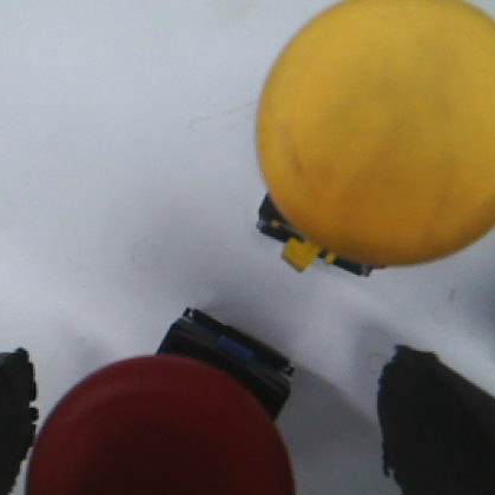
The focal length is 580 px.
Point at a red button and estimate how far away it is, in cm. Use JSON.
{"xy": [159, 462], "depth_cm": 8.0}
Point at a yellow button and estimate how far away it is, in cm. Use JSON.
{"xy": [398, 126], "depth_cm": 7.9}
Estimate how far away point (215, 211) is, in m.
0.157
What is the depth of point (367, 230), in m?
0.079
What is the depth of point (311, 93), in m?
0.080
